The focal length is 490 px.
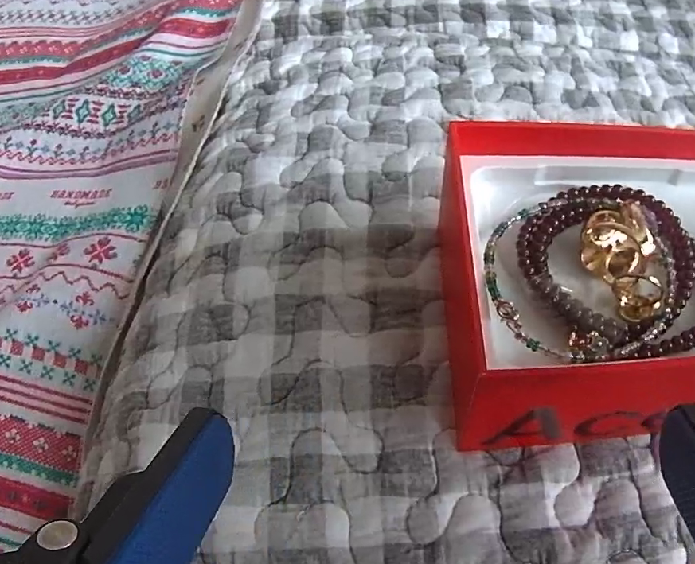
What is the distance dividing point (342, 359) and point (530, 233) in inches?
3.06

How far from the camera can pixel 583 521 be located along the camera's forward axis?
167 mm

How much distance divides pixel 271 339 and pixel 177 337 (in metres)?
0.040

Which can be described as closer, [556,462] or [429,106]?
[556,462]

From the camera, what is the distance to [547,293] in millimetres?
167

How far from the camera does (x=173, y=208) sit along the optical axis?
281 mm

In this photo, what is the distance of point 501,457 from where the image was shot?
182mm

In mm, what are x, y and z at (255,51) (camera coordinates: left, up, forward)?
(59, 137, 335)

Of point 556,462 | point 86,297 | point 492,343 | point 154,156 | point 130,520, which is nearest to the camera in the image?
point 130,520

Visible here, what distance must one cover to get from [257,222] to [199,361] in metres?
0.067

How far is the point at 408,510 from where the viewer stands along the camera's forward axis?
6.87 inches

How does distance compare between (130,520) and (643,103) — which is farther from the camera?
(643,103)

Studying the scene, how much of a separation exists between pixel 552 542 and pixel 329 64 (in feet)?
0.858

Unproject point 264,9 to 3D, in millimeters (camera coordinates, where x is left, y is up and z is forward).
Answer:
(63, 186, 377)

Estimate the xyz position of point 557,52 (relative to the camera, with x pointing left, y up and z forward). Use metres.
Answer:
(-0.122, 0.137, 0.316)

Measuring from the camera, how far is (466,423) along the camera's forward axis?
6.48 inches

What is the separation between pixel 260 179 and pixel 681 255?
7.02 inches

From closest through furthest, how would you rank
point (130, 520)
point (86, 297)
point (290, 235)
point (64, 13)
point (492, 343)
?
1. point (130, 520)
2. point (492, 343)
3. point (290, 235)
4. point (86, 297)
5. point (64, 13)

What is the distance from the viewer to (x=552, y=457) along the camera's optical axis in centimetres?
18.0

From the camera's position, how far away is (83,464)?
0.233 metres

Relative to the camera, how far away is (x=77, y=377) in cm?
26.3

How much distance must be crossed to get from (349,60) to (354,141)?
0.244 ft

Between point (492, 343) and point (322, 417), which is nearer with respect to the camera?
point (492, 343)
